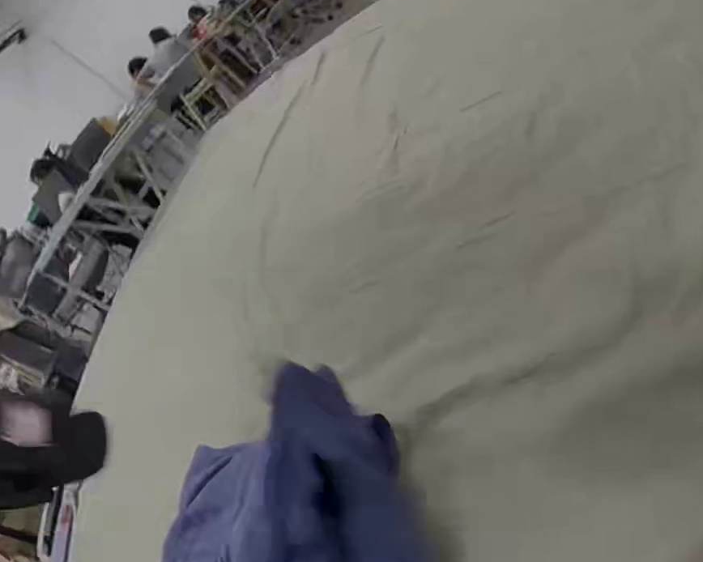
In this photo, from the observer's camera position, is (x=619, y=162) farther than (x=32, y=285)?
No

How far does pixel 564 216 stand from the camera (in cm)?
31.9

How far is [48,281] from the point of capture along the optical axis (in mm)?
2539

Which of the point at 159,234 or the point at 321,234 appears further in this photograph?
the point at 159,234

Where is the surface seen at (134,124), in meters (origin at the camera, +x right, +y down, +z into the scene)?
(-0.769, -0.577, 1.494)

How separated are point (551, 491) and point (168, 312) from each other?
29.12 inches

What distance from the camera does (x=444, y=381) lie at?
1.013 feet

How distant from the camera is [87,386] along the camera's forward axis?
40.60 inches

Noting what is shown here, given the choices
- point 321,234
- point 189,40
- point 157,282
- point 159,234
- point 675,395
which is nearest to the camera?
point 675,395

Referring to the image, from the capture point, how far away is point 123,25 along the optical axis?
22.418 ft

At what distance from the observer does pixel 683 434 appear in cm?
18.2

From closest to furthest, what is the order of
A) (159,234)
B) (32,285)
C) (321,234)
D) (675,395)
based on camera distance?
(675,395) → (321,234) → (159,234) → (32,285)

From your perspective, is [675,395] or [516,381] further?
[516,381]

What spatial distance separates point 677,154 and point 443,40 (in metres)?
0.497

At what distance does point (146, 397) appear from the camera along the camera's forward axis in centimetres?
68.2

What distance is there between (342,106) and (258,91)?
783 millimetres

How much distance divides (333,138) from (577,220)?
0.476m

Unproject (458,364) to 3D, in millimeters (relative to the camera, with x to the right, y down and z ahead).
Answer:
(74, 57, 308)

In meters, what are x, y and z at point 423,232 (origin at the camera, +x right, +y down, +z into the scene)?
(0.065, -0.045, 0.421)

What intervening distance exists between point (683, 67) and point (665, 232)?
0.668 feet

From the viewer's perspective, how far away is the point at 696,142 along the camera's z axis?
0.273 meters

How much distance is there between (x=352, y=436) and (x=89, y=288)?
2.941 meters

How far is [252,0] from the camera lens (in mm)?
4655
